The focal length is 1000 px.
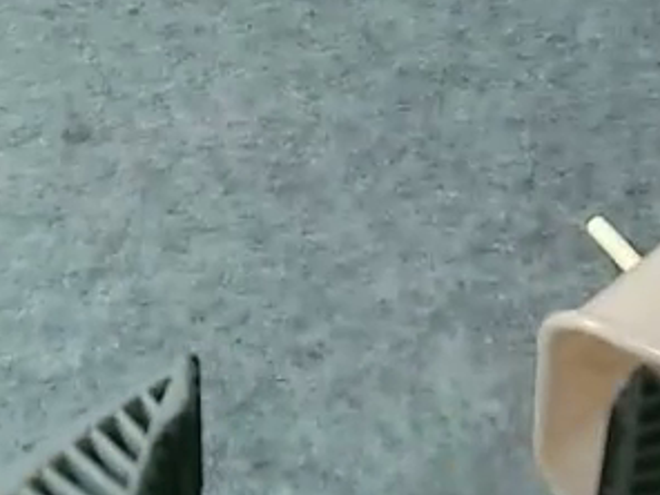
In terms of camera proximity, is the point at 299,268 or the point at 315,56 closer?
the point at 299,268

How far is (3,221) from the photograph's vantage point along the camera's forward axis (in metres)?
0.319

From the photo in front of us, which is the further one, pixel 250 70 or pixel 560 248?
pixel 250 70

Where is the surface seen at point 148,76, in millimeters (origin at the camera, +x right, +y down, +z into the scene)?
(-64, -60, 350)

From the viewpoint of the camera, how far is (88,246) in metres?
0.308

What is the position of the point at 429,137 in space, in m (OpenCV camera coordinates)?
(0.031, -0.035, 0.315)

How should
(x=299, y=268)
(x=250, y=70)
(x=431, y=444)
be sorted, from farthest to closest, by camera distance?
(x=250, y=70) → (x=299, y=268) → (x=431, y=444)

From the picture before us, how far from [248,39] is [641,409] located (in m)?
0.263

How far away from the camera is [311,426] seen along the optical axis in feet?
0.858

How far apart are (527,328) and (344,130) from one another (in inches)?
3.62

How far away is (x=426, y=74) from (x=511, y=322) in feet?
0.323

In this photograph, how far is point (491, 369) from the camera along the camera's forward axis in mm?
265

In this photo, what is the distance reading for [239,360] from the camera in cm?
27.6

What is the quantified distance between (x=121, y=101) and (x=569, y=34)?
0.153 meters

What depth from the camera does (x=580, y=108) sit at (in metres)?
0.314

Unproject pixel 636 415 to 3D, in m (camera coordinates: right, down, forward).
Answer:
(0.034, 0.019, 0.115)

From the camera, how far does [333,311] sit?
0.281 meters

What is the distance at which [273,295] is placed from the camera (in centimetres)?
28.7

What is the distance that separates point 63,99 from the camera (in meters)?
0.349

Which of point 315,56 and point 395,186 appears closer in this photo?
point 395,186

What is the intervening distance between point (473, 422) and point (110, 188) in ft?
0.458

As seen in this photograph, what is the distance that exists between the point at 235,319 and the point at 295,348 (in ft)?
0.067

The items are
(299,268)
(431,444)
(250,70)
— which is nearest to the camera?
(431,444)
